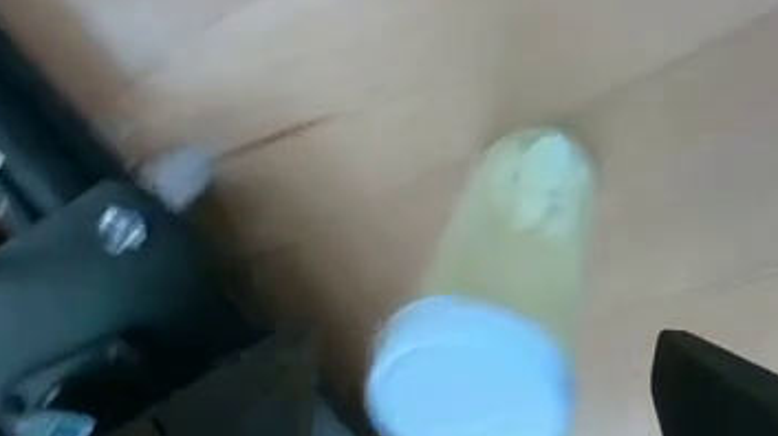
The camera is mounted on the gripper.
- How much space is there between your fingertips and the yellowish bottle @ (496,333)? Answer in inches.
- Approx. 0.8 inches.
